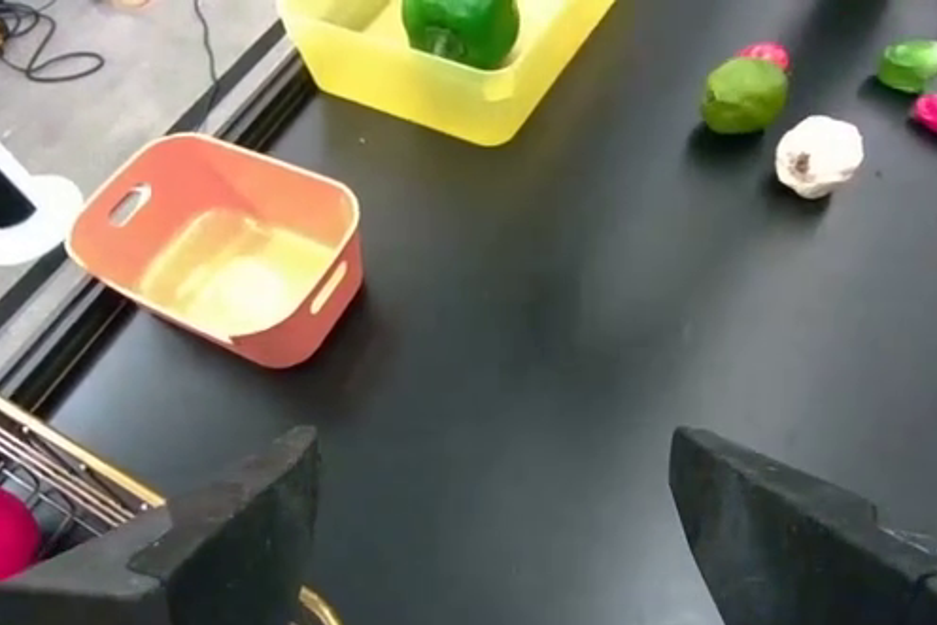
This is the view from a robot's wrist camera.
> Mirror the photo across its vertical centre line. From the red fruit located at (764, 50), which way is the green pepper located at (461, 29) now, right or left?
right
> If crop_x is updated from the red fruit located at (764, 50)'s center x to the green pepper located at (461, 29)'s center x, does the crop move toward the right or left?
left
